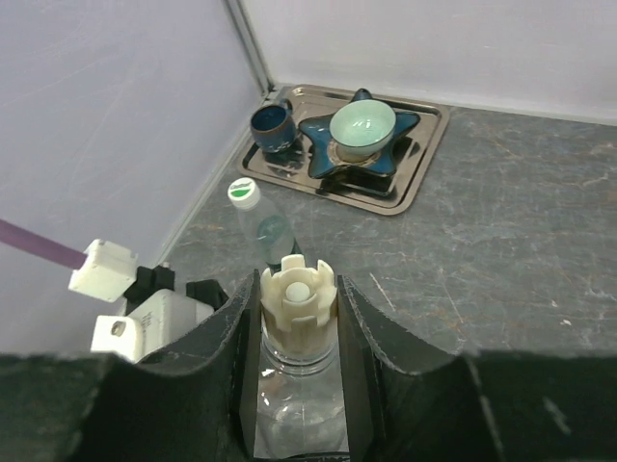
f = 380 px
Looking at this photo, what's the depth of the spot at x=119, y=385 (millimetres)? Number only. 33
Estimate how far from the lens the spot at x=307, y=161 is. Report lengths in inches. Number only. 28.0
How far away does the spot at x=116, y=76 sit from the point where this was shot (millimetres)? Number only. 574
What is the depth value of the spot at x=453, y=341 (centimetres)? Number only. 48.6
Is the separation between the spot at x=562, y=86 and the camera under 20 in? No.
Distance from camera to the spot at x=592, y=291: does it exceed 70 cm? No.
